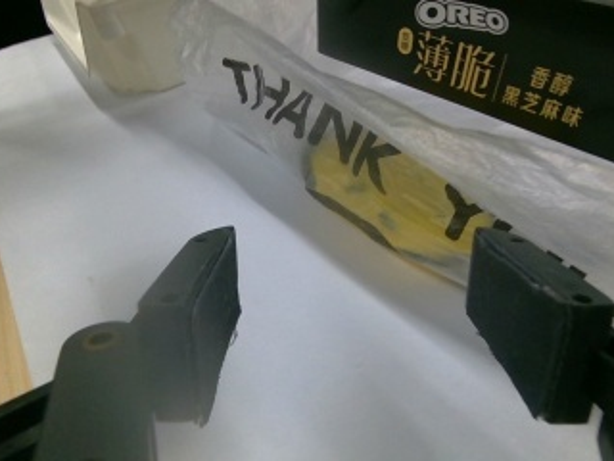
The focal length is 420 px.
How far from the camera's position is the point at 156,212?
0.25 m

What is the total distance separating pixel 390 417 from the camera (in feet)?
0.48

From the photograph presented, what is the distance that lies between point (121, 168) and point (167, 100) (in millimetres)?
90

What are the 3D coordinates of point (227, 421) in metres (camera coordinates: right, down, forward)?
(-0.029, 0.071, 0.154)

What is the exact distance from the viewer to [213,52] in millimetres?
250

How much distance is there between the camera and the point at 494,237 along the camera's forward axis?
0.313 ft

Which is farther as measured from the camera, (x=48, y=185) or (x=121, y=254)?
(x=48, y=185)

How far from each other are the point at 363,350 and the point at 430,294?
1.55 inches

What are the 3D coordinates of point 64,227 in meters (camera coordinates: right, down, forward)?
(-0.144, -0.002, 0.249)

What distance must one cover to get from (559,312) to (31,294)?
235 mm

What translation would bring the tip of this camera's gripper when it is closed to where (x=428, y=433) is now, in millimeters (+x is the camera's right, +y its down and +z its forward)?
(31, 61, 29)

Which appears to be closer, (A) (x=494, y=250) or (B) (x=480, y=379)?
(A) (x=494, y=250)

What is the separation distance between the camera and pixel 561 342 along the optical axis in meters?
0.07

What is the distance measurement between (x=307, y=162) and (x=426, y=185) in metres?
0.07

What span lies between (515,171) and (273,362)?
0.378 feet

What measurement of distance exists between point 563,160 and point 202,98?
0.22 metres

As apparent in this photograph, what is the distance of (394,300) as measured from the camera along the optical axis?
180 mm

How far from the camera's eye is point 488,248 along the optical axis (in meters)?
0.09

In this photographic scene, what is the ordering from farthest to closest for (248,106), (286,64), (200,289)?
1. (248,106)
2. (286,64)
3. (200,289)

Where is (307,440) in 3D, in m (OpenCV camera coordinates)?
(0.000, 0.074, 0.145)

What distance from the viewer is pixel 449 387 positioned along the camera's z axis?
151mm

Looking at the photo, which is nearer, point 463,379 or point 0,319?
point 463,379

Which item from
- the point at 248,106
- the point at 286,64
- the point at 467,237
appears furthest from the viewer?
the point at 248,106

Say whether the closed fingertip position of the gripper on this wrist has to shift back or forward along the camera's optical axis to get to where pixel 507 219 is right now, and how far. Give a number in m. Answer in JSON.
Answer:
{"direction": "forward", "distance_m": 0.033}

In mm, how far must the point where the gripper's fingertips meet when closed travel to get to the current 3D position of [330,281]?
82

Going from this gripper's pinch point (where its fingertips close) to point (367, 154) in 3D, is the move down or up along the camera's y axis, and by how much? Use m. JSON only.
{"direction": "up", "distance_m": 0.043}

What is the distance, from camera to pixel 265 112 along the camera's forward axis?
22.9 cm
